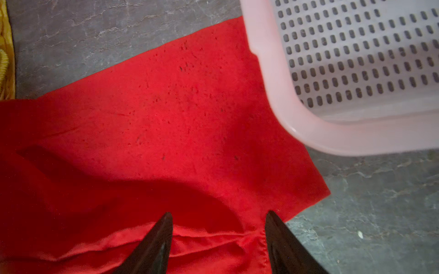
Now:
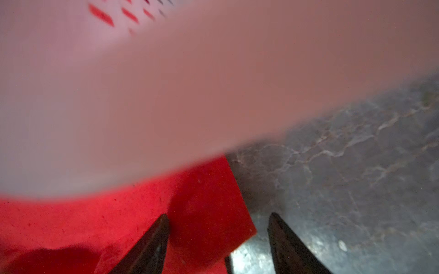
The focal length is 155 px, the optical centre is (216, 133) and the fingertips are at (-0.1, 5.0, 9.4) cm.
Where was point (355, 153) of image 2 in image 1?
[379, 178]
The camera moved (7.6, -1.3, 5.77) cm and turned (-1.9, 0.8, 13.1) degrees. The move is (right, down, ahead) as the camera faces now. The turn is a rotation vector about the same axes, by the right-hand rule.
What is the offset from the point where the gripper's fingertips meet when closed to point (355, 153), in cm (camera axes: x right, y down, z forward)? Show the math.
Match in image 1: (379, 178)
Lens distortion: small
With the camera's turn undone = (379, 178) rotated by (1.9, -0.8, -13.1) degrees = (379, 135)
Shift in x = 379 - 355 = 24 px
Pixels from centre = 379 - 216 = 163 px
Depth = (focal length · move right - pixels from centre · move ahead) / shift = (155 · 7.6 - 163 · 5.77) / 24 = (1178 - 940.51) / 24 = 237.49 / 24 = 9.9 cm
Right of the camera = (x - centre x) · depth / focal length = (355 - 216) · 9.9 / 155 = 8.9 cm
Down from the camera = (y - centre y) · depth / focal length = (153 - 133) · 9.9 / 155 = 1.3 cm
From the fingertips = (right, down, depth) - fingertips = (8.9, 1.3, 9.9) - (-0.1, 5.0, 9.4) = (9.0, -3.7, 0.5) cm
Would closing now pinch that exact spot? no
